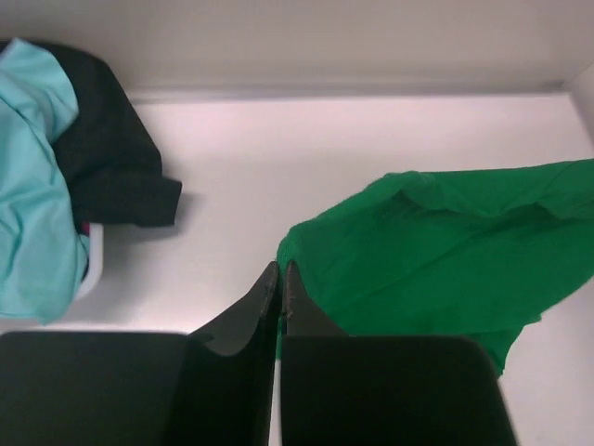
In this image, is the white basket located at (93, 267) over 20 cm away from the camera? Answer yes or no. yes
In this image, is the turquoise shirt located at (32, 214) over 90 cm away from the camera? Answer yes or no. no
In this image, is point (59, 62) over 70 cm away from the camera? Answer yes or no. no
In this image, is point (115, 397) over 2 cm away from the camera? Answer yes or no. yes
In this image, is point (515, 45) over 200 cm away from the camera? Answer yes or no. no
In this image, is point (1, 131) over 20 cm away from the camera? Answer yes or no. yes
